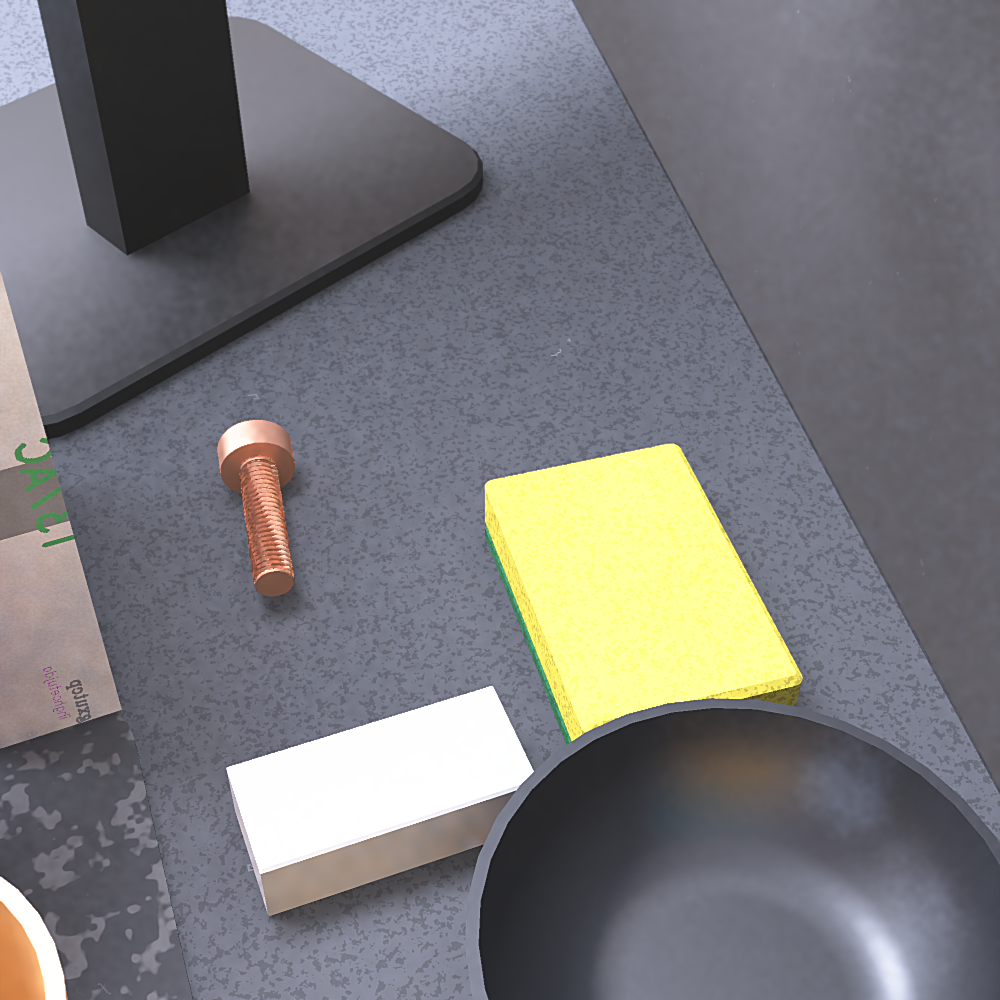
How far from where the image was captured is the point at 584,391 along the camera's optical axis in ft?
1.711

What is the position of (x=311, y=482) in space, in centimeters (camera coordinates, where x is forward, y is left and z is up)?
(49.1, 5.9, 0.5)

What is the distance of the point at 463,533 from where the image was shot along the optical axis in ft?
1.564

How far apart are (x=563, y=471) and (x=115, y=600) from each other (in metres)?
0.136

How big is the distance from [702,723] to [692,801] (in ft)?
0.068

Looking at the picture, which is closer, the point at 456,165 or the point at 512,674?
the point at 512,674

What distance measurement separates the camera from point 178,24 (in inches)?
20.29

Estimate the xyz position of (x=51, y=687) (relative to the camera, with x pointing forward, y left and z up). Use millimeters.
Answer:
(408, 117, -49)

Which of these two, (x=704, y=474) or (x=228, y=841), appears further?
(x=704, y=474)

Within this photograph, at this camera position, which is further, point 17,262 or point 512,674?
point 17,262

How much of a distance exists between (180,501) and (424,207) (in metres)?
0.158

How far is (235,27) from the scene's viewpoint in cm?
66.2

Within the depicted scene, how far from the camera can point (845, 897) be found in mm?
386

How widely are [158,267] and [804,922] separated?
31.5cm

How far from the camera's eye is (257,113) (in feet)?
2.023

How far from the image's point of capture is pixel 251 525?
1.504 ft

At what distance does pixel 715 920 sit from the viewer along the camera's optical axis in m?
0.384
